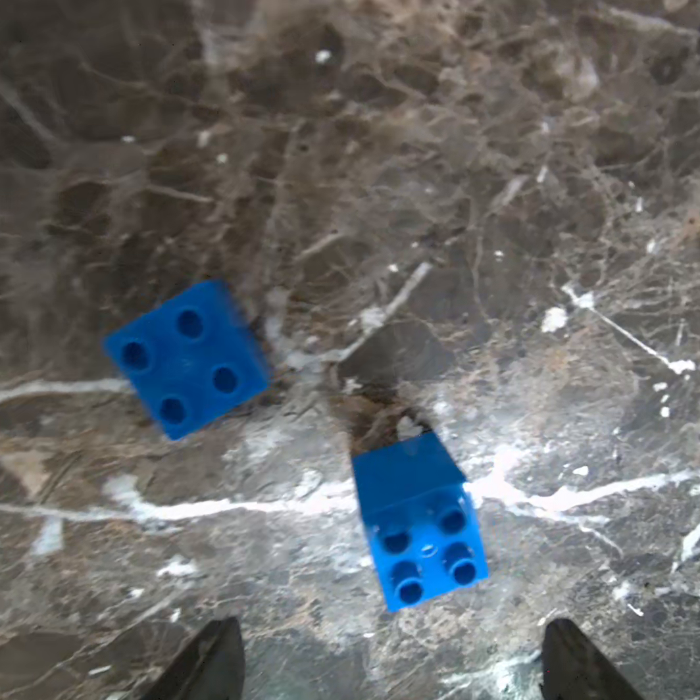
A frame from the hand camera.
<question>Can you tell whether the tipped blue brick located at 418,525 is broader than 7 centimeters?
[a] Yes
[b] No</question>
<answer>[b] No</answer>
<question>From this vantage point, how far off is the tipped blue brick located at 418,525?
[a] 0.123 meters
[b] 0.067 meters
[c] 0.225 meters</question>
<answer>[a] 0.123 meters</answer>
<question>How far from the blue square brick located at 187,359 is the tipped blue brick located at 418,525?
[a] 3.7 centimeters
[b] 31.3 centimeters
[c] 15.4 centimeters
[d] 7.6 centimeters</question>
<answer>[d] 7.6 centimeters</answer>
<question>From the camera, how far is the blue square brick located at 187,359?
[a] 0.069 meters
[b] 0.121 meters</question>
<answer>[b] 0.121 meters</answer>
